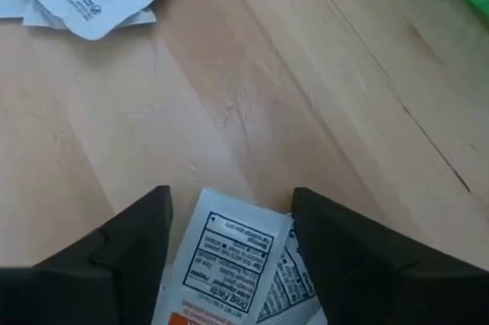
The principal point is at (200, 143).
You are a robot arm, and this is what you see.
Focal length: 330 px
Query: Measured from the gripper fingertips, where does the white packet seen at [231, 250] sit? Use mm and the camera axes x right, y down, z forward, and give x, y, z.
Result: (0, 18, 0)
